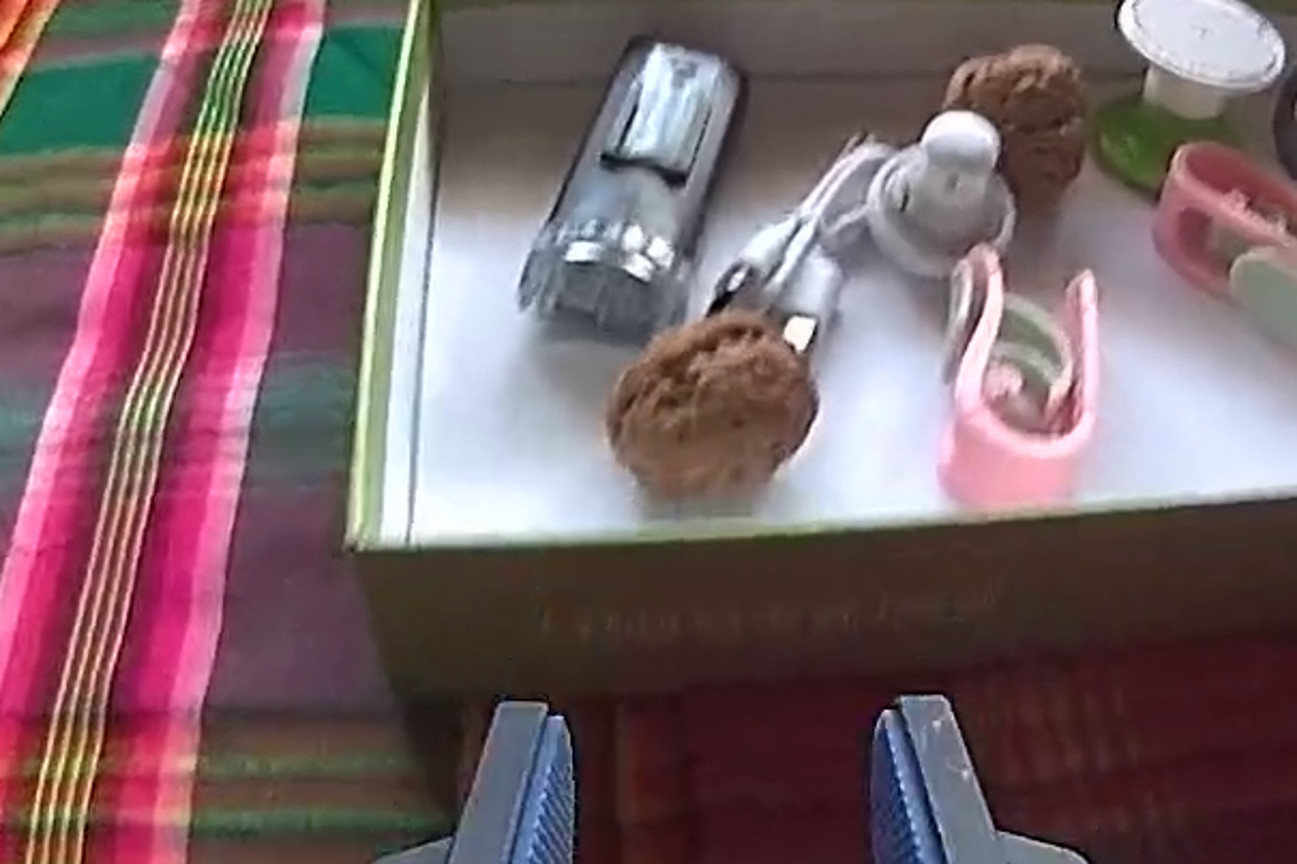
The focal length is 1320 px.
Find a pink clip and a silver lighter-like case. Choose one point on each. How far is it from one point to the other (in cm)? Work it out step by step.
Pink clip: at (1021, 371), depth ≈ 20.1 cm
Silver lighter-like case: at (629, 217), depth ≈ 20.7 cm
Offset in the image plane ≈ 6.6 cm
Depth offset = 20.7 − 20.1 = 0.6 cm
Distance = √(offset in the image plane² + depth offset²) = √(6.6² + 0.6²) = 6.6 cm
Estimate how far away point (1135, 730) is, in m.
0.17
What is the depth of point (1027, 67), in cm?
22.9
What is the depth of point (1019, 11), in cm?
26.4
